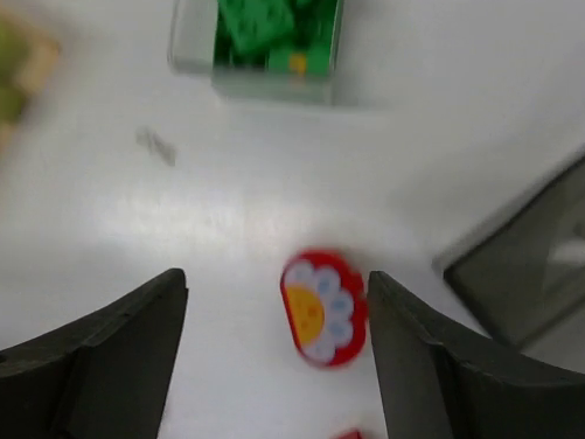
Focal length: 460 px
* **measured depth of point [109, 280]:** 29 cm.
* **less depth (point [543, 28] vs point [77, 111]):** Point [543, 28].
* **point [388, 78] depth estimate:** 27 cm.
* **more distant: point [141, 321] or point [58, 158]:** Point [58, 158].
